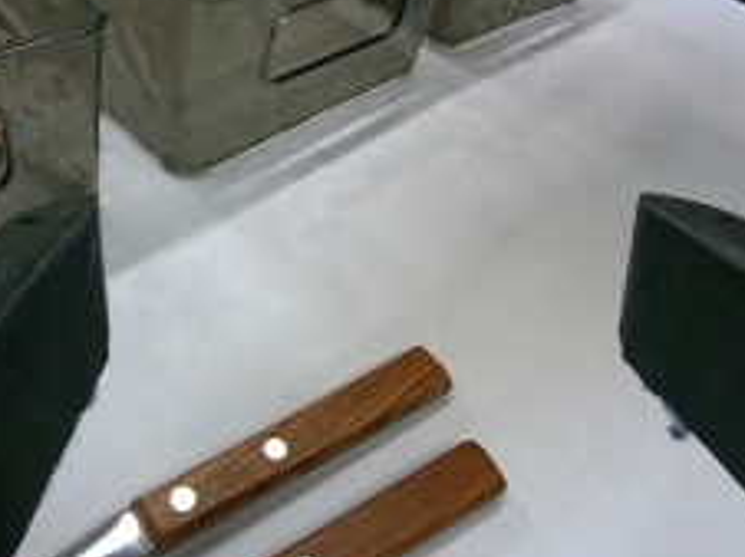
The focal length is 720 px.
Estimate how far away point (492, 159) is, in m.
0.314
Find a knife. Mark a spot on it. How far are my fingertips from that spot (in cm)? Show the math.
Where the fingertips would meet: at (373, 225), depth ~ 11.2 cm
Knife: at (291, 446), depth ~ 18.4 cm
Forward = object depth - fingertip depth = 18.4 - 11.2 = 7.2 cm
Right of the fingertips ~ -1.4 cm
Down from the fingertips ~ 6.2 cm
Distance = sqrt(forward**2 + right**2 + down**2) = sqrt(7.2**2 + (-1.4)**2 + 6.2**2) = 9.6 cm
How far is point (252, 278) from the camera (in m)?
0.238
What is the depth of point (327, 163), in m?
0.290
